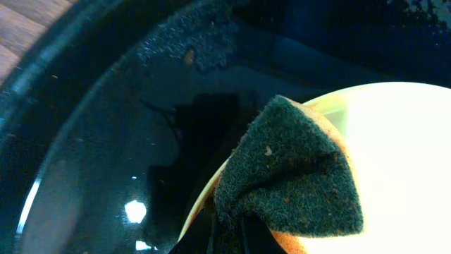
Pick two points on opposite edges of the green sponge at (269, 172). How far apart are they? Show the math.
Physical size ~ 4.6 cm
Edge pixels: (220, 180), (346, 160)
Apparent size = sqrt((346 - 220)**2 + (180 - 160)**2) = 128 px
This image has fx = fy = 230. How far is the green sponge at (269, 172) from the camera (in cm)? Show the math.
Distance from the camera = focal length * physical size / apparent size = 230 * 4.6 / 128 = 8.3 cm
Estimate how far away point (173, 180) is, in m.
0.105
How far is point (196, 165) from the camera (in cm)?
10.5
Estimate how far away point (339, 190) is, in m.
0.081
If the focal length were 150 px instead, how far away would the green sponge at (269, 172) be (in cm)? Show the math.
Distance from the camera = focal length * physical size / apparent size = 150 * 4.6 / 128 = 5.4 cm
